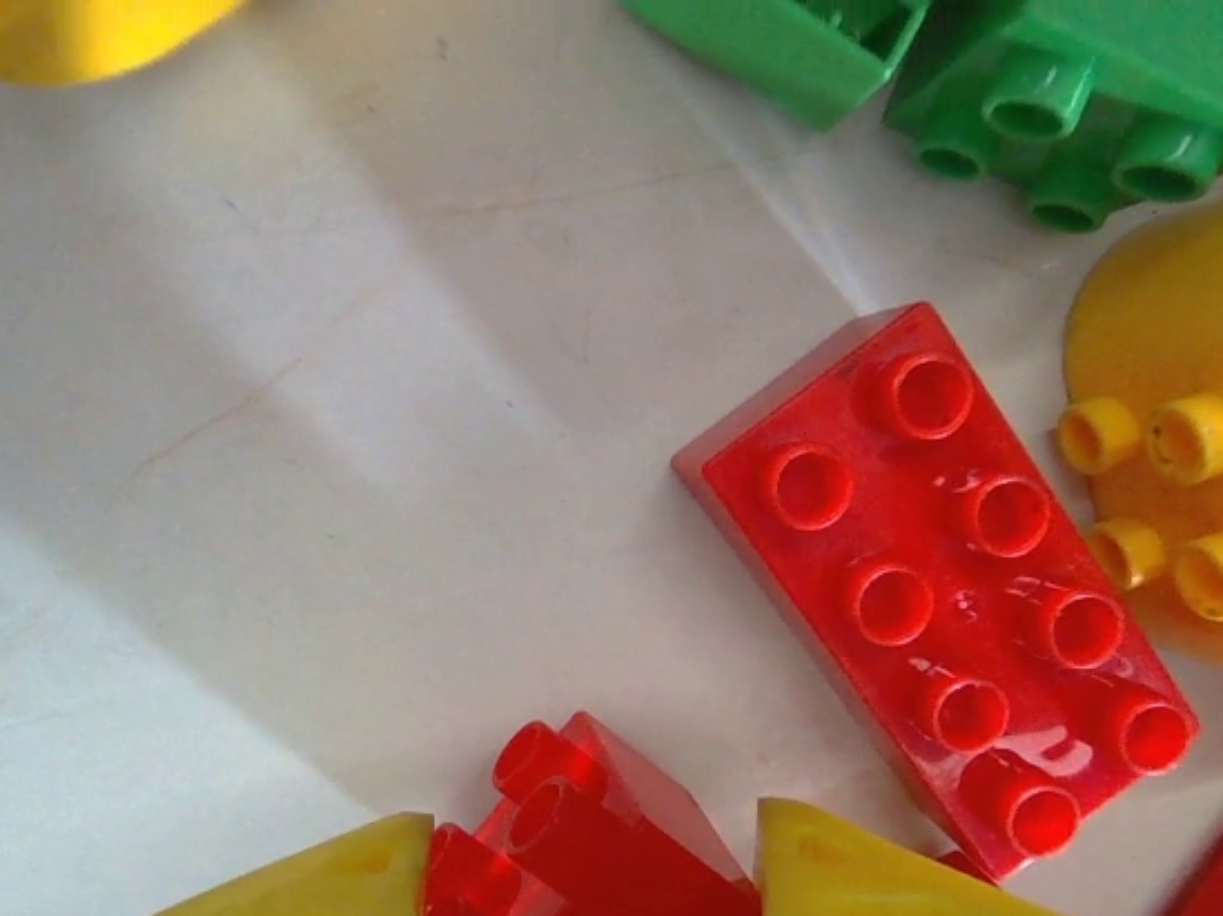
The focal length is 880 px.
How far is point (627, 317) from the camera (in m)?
0.11
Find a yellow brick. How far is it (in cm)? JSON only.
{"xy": [1177, 339], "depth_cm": 9.5}
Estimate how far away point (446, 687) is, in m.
0.12
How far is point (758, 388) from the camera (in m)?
0.11
